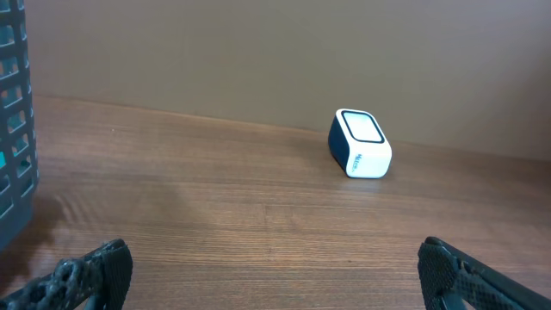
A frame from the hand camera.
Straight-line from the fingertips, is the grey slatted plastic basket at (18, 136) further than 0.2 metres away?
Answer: Yes
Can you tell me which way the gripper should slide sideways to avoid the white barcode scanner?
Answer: left
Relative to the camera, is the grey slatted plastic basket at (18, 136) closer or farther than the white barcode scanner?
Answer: closer
